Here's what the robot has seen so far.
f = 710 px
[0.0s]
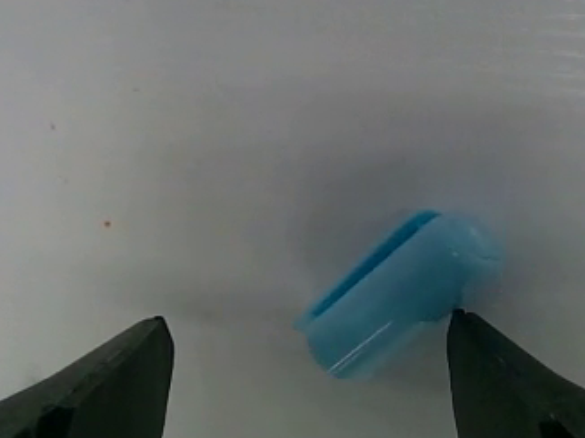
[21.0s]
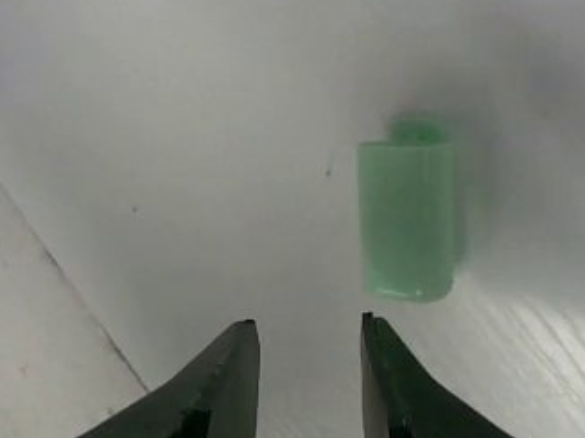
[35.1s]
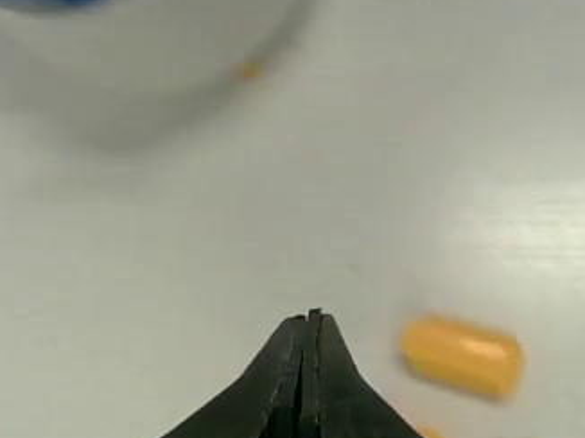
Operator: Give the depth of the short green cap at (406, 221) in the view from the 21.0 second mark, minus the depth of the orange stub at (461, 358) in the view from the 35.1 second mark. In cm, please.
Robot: -10.1
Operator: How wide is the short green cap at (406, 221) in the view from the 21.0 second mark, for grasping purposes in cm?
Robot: 2.5
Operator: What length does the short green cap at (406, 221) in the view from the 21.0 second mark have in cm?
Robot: 4.6
